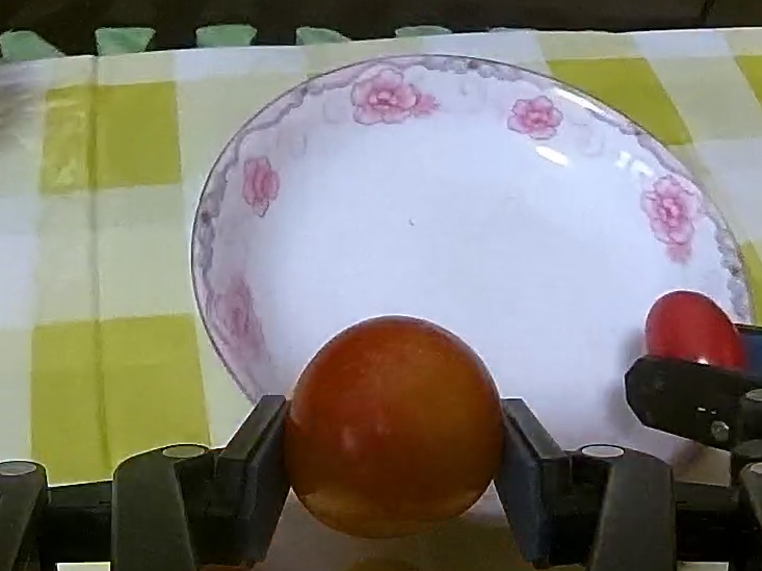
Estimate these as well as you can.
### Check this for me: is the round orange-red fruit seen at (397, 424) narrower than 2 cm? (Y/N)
N

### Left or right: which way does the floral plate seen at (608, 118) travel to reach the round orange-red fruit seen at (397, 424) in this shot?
left

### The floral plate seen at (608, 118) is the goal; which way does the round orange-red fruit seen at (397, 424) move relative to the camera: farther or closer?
farther

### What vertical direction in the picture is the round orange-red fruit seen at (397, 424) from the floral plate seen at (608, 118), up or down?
down

